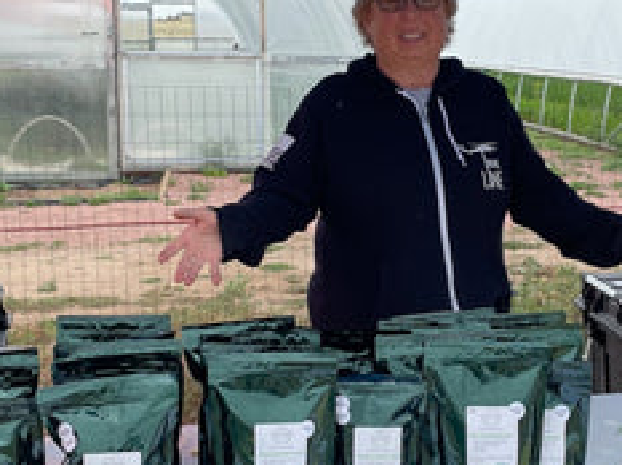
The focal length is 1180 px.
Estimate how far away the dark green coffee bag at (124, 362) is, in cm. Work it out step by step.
Edges: (51, 362), (182, 359)
Physical span ≈ 18.9 cm
Span in pixels = √((182 − 51)² + (362 − 359)²) = 131 px
Depth = focal length × physical span / span in pixels = 1180 × 18.9 / 131 = 170.2 cm
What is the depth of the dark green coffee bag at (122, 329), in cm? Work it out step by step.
Edges: (55, 331), (174, 329)
Physical span ≈ 19.9 cm
Span in pixels = √((174 − 55)² + (331 − 329)²) = 119 px
Depth = focal length × physical span / span in pixels = 1180 × 19.9 / 119 = 197.3 cm
